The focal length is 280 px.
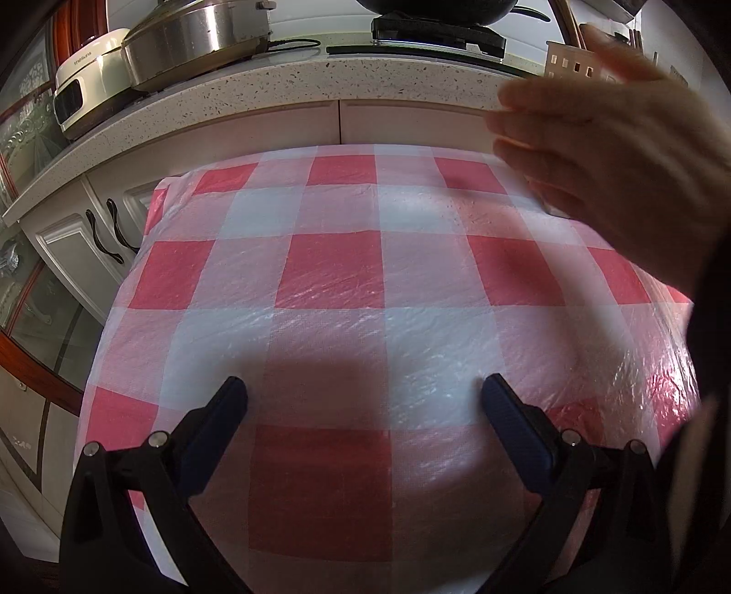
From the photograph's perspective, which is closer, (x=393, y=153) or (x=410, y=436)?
(x=410, y=436)

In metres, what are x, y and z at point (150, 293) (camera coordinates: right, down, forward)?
(-0.140, -0.005, 0.146)

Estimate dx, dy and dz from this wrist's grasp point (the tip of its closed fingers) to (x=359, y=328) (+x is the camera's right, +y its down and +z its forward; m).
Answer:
(-0.002, -0.022, 0.002)

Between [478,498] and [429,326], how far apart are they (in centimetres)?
8.3

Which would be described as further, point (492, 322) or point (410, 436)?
point (492, 322)

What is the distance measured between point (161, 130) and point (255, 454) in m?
0.302

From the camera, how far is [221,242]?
0.170m

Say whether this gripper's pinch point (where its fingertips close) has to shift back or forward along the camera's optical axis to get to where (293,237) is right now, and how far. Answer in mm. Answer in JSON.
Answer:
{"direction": "forward", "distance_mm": 40}

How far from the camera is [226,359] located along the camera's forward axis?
0.122 m

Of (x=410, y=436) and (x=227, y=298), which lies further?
(x=227, y=298)

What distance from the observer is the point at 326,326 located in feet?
0.436

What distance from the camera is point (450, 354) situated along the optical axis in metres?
0.124

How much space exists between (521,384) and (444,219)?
11.8 cm

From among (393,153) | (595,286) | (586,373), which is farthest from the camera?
(393,153)

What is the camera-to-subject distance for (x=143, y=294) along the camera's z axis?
0.477 ft

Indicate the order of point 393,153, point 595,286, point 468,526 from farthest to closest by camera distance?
1. point 393,153
2. point 595,286
3. point 468,526

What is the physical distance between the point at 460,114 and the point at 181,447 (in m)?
0.311

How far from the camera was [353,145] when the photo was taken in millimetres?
251

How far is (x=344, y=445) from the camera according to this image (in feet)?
0.330

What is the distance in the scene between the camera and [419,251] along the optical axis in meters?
0.162

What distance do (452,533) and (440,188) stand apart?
0.223 meters

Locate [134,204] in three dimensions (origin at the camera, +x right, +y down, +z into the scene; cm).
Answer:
(-32.8, -13.7, 28.3)

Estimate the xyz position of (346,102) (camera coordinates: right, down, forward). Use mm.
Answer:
(-16, -187, 216)

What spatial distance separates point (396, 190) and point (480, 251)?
0.265 feet

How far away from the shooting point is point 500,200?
20.0 cm

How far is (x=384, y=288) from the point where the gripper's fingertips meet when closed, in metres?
0.046

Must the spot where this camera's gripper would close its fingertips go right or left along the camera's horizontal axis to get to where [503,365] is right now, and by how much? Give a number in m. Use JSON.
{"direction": "right", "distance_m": 0.066}
